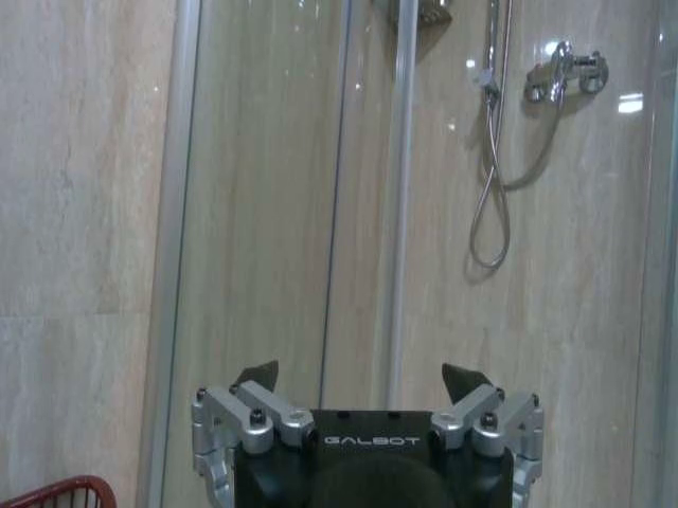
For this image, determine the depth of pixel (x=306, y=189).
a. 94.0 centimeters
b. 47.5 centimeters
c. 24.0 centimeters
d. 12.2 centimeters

a

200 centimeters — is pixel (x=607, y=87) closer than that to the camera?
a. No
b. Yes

b

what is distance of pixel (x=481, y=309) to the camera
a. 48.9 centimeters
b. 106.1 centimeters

b

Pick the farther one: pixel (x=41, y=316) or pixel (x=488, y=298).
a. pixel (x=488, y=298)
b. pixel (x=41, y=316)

a

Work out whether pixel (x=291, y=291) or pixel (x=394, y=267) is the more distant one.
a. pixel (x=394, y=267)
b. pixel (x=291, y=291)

b

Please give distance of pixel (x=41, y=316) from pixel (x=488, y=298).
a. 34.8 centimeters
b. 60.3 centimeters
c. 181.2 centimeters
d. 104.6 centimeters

d

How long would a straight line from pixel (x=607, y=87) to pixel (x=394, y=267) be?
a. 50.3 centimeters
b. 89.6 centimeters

b

